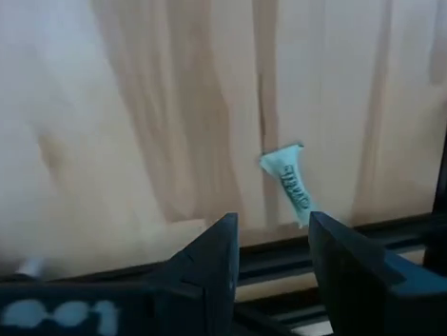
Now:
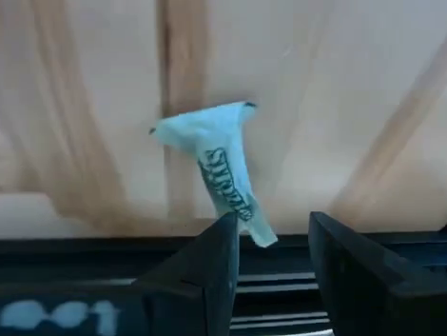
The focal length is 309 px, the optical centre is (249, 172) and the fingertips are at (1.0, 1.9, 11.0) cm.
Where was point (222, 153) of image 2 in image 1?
[290, 167]
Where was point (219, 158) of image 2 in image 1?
[289, 170]
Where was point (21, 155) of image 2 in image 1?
[197, 194]
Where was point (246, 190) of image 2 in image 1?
[305, 190]
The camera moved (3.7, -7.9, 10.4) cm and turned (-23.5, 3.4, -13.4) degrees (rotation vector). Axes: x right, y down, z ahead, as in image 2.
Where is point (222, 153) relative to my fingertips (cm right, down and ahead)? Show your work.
Same point in image 1: (290, 167)
Lens distortion: small
Corrected for the turn = (290, 167) rotated by (23.5, -3.4, 13.4) degrees = (290, 42)
Disparity in y = 42 - 153 = -111 px
Pixels from centre = 42 - 172 = -130 px
Depth = (focal length * move down - pixels from centre * move ahead) / disparity = (309 * (-7.9) - (-130) * 10.4) / (-111) = (-2441.1 - (-1352)) / (-111) = -1089.1 / (-111) = 9.8 cm
Right of the camera = (x - centre x) * depth / focal length = (222 - 249) * 9.8 / 309 = -0.9 cm
Down from the camera = (y - centre y) * depth / focal length = (153 - 172) * 9.8 / 309 = -0.6 cm
From the fingertips = (right, down, depth) - fingertips = (-0.9, -0.6, 9.8) - (1.0, 1.9, 11.0) = (-1.9, -2.5, -1.2) cm
Is that point where the fingertips would close? no
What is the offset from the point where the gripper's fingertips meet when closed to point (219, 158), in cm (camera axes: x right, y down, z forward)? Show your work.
Same point in image 1: (289, 170)
Lens distortion: small
Corrected for the turn = (289, 170) rotated by (23.5, -3.4, 13.4) degrees = (288, 45)
Disparity in y = 45 - 158 = -113 px
Pixels from centre = 45 - 172 = -127 px
Depth = (focal length * move down - pixels from centre * move ahead) / disparity = (309 * (-7.9) - (-127) * 10.4) / (-113) = (-2441.1 - (-1320.8)) / (-113) = -1120.3 / (-113) = 9.9 cm
Right of the camera = (x - centre x) * depth / focal length = (219 - 249) * 9.9 / 309 = -1.0 cm
Down from the camera = (y - centre y) * depth / focal length = (158 - 172) * 9.9 / 309 = -0.4 cm
From the fingertips = (right, down, depth) - fingertips = (-1.0, -0.4, 9.9) - (1.0, 1.9, 11.0) = (-2.0, -2.3, -1.1) cm
Is that point where the fingertips would close? no
